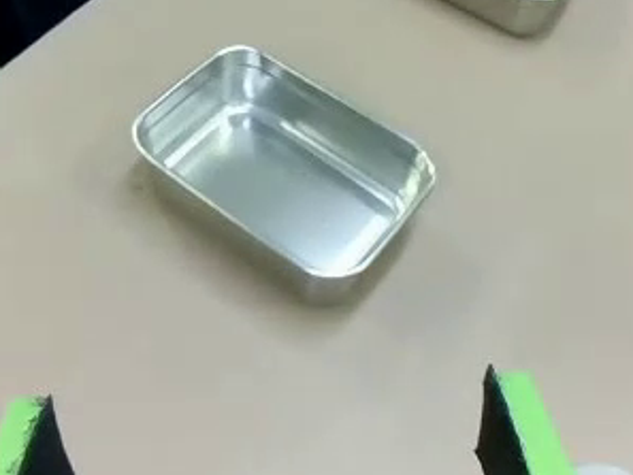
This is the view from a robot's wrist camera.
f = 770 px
Question: whats closer to the camera the spot at (521, 471) or the spot at (175, 216)
Answer: the spot at (521, 471)

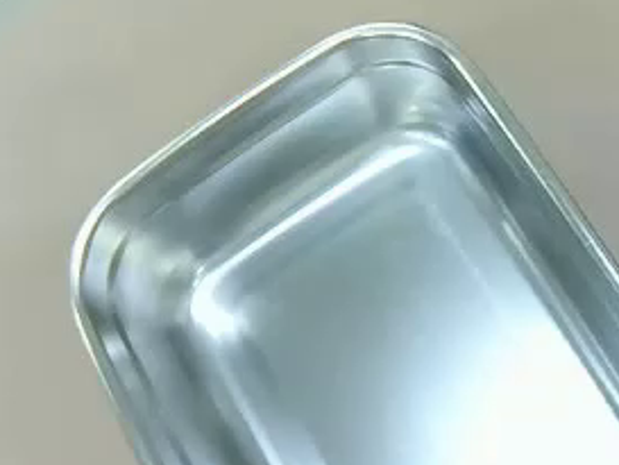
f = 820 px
Question: whats closer to the camera the spot at (608, 339) or the spot at (370, 182)
Answer: the spot at (608, 339)

